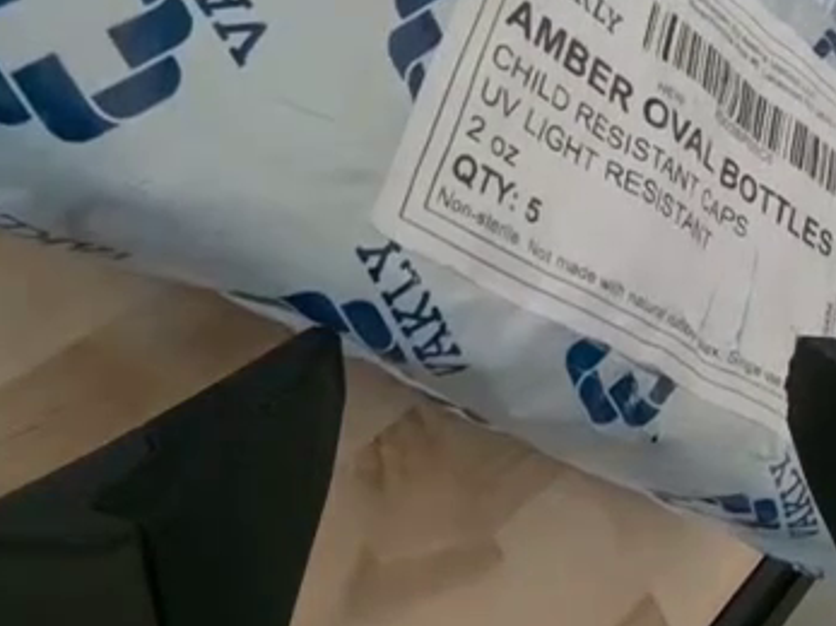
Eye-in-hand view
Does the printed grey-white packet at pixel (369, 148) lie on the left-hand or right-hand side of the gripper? left
